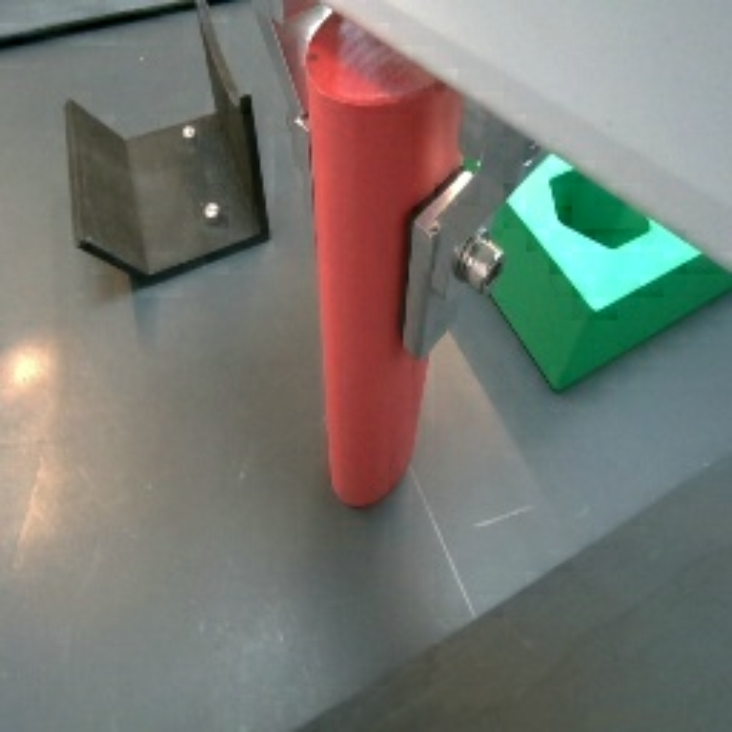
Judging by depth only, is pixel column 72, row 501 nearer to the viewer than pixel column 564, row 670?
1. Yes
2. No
2. No
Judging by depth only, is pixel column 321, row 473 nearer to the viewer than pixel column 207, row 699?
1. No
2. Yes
1. No
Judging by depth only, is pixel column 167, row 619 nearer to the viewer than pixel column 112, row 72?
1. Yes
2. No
1. Yes
